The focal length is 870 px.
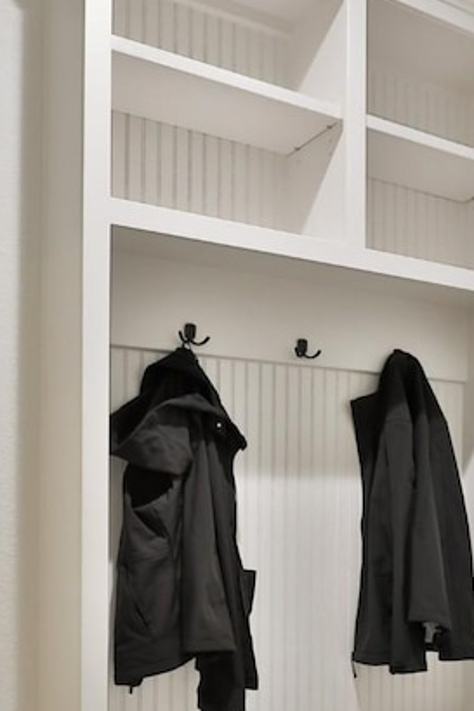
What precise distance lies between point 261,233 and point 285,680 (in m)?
1.11

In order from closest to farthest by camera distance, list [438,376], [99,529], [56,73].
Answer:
[99,529], [56,73], [438,376]

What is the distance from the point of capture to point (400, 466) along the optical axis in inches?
88.0

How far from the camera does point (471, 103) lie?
8.73 ft

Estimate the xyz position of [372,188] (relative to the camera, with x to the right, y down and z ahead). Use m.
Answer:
(0.38, -0.45, 2.51)

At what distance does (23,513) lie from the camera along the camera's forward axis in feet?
6.41

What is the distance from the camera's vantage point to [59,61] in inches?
79.0

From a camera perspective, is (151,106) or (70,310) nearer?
(70,310)

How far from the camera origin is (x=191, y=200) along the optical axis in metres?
2.23

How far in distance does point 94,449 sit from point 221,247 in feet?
1.73

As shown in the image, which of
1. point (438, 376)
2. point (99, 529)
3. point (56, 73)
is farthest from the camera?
point (438, 376)

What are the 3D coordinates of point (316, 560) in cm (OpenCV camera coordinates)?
(21, 54, 225)

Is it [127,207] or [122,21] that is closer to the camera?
[127,207]

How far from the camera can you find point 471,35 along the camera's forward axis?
7.68 ft

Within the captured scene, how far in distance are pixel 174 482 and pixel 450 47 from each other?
1388 millimetres

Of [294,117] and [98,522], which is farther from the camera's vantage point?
[294,117]

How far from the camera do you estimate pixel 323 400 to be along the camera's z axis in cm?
234

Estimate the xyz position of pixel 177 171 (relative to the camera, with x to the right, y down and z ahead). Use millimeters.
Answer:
(-131, -423, 2227)

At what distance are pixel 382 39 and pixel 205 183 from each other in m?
0.63

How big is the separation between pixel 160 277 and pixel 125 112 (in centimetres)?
38

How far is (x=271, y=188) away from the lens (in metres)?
2.33

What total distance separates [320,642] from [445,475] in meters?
0.56

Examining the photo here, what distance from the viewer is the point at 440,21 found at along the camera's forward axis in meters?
2.29
